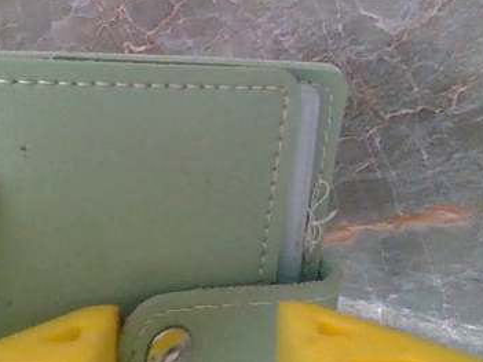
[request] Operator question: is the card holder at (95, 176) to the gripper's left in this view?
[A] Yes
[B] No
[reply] A
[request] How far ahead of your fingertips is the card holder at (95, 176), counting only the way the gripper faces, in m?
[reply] 0.005 m
